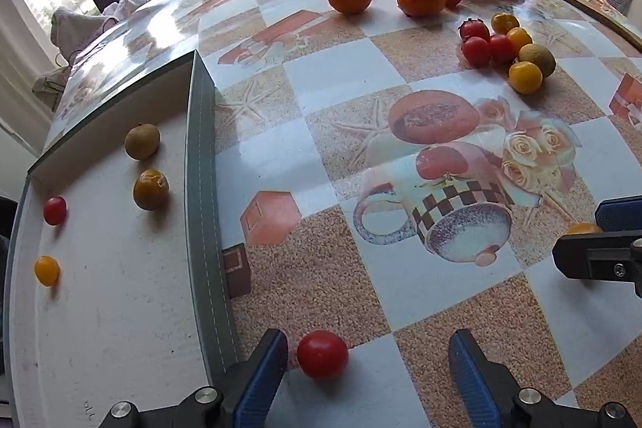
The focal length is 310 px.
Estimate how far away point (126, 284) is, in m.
0.135
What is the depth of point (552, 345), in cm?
11.7
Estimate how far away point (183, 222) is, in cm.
14.5
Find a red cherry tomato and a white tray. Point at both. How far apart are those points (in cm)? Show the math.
Red cherry tomato: pixel (322, 354), depth ≈ 10.9 cm
White tray: pixel (112, 312), depth ≈ 13.0 cm
Offset in the image plane ≈ 12.8 cm
Depth offset = 13.0 − 10.9 = 2.1 cm
Straight-line distance = √(offset in the image plane² + depth offset²) = √(12.8² + 2.1²) = 13.0 cm
